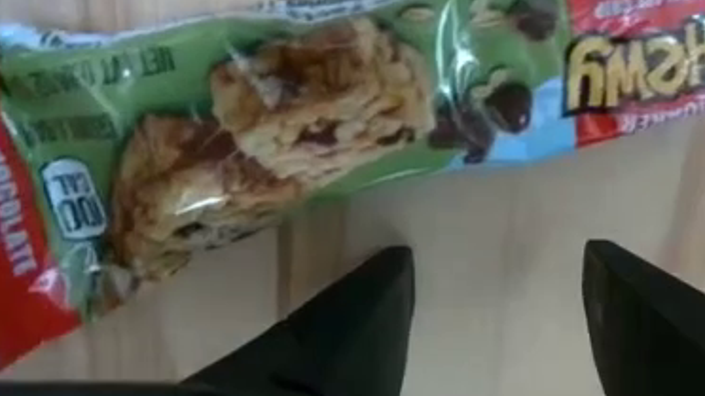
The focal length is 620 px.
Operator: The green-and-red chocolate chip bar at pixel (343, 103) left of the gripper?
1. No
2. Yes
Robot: 2
